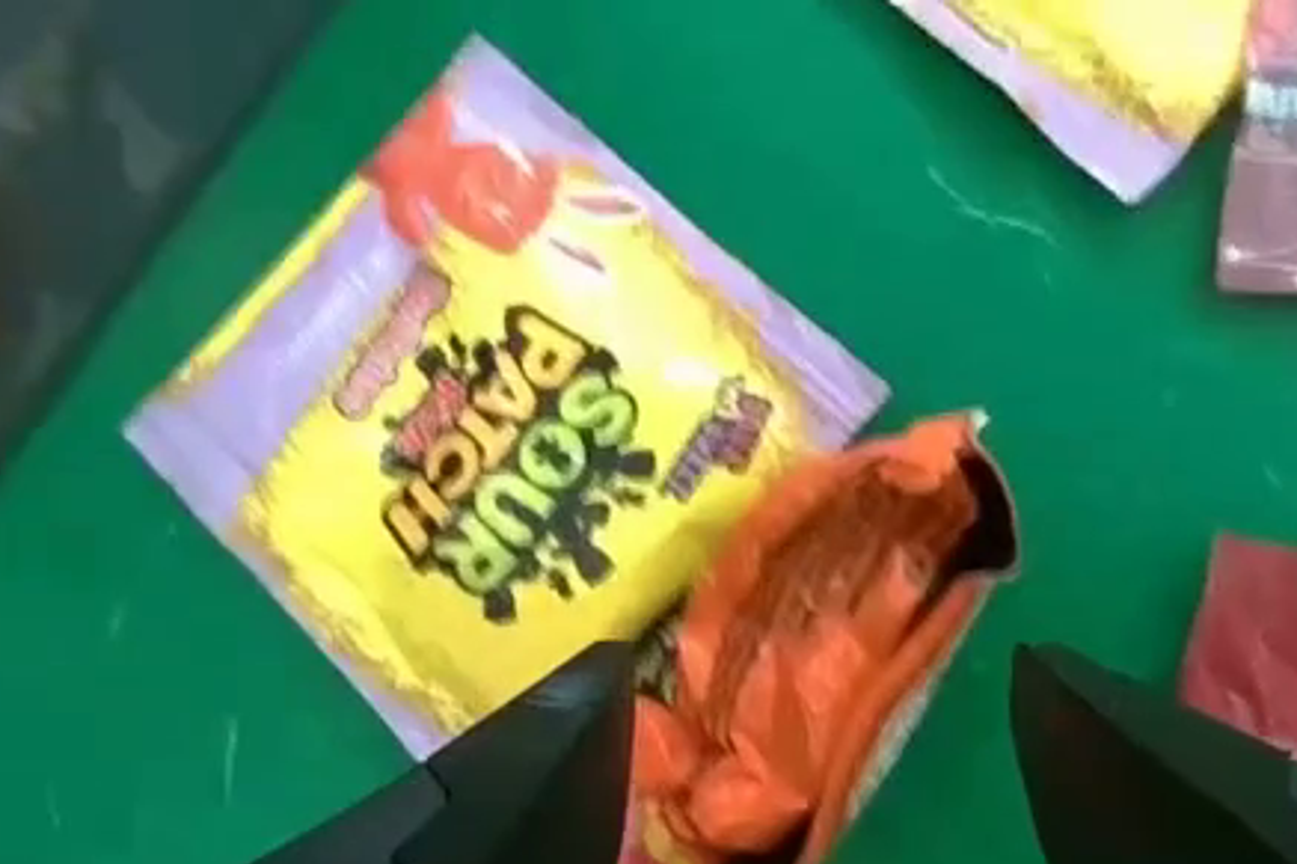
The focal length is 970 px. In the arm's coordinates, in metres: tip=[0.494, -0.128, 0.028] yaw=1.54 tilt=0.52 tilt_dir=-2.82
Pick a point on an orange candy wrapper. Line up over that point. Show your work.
Orange candy wrapper: pixel (805, 642)
Spot straight below the gripper: (861, 694)
Offset right in the picture ≈ -0.007 m
Offset up in the picture ≈ 0.007 m
Picture right, in the arm's axes = (cos(yaw), sin(yaw)) = (cos(1.54), sin(1.54)) = (0.031, 1.000)
Picture up, in the arm's axes = (-sin(yaw), cos(yaw)) = (-1.000, 0.031)
Move = offset right × picture right + offset up × picture up = -0.007 × (0.031, 1.000) + 0.007 × (-1.000, 0.031) = (-0.007, -0.007) m
Goal = tip + move = (0.494, -0.128) + (-0.007, -0.007) = (0.487, -0.135) m
Length of the move = √((-0.007)² + (-0.007)²) = 0.010 m
Lined up to begin with (within 0.02 m)? 0.010 < 0.02, so yes
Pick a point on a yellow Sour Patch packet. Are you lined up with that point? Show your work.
Yellow Sour Patch packet: pixel (479, 473)
Spot straight below the gripper: (861, 694)
Offset right in the picture ≈ -0.054 m
Offset up in the picture ≈ 0.030 m
Picture right, in the arm's axes = (cos(yaw), sin(yaw)) = (cos(1.54), sin(1.54)) = (0.031, 1.000)
Picture up, in the arm's axes = (-sin(yaw), cos(yaw)) = (-1.000, 0.031)
Move = offset right × picture right + offset up × picture up = -0.054 × (0.031, 1.000) + 0.030 × (-1.000, 0.031) = (-0.032, -0.053) m
Goal = tip + move = (0.494, -0.128) + (-0.032, -0.053) = (0.462, -0.181) m
Length of the move = √((-0.032)² + (-0.053)²) = 0.062 m
Lined up (within 0.02 m)? 0.062 ≥ 0.02, so no
